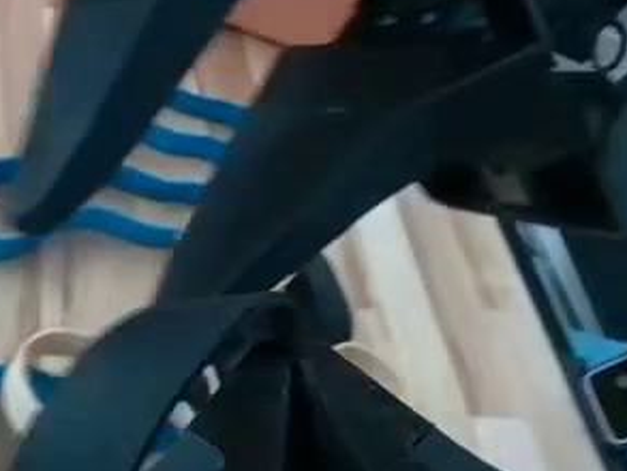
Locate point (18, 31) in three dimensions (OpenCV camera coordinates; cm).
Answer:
(-15.1, -10.5, 34.2)

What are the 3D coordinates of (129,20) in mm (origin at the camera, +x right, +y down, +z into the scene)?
(-25, -29, 90)

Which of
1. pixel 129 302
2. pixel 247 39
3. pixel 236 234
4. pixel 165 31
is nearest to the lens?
pixel 165 31

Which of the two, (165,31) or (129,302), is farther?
(129,302)

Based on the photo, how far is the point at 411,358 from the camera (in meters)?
0.37

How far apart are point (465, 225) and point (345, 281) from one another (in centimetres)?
13.3

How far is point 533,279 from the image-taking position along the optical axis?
0.48 metres

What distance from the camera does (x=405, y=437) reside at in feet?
0.24

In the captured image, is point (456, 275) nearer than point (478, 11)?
No

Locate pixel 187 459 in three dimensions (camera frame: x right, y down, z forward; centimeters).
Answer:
(-1.2, 2.2, 6.5)

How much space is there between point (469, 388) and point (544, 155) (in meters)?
0.26

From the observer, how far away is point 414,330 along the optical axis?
1.246 feet

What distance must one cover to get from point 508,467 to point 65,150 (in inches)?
12.78

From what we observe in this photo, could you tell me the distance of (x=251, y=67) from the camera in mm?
438

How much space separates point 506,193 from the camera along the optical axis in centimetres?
17.5

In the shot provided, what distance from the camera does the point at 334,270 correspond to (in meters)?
0.37

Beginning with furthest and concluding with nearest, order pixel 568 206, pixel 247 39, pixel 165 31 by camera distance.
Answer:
pixel 247 39
pixel 568 206
pixel 165 31

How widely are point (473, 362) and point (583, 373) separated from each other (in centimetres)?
7.8

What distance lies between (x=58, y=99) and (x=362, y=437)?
2.39 inches

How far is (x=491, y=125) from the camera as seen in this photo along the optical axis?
0.420ft

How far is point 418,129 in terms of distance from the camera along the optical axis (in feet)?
0.40

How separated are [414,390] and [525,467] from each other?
0.07 meters

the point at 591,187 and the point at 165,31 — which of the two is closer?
the point at 165,31
